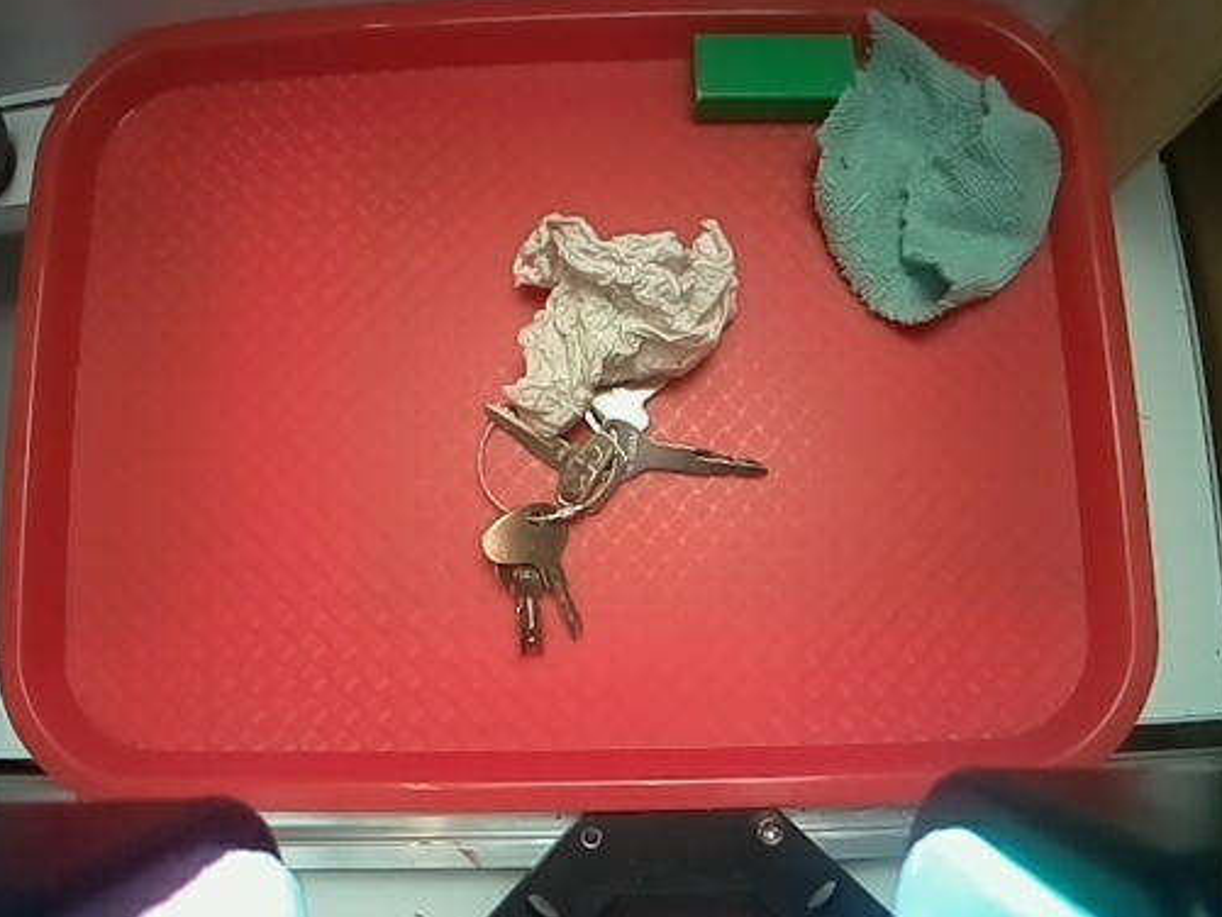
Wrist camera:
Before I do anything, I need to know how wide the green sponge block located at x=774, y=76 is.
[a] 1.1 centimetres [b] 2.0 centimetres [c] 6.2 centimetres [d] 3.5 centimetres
d
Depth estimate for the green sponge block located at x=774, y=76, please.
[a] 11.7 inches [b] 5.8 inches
a
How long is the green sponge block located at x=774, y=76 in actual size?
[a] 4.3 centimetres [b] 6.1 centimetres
b
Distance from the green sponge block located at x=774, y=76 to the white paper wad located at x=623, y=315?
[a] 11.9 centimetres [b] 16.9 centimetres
a
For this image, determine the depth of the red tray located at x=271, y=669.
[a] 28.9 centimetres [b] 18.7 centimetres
a
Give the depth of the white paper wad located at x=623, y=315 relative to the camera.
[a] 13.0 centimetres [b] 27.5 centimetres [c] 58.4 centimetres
b
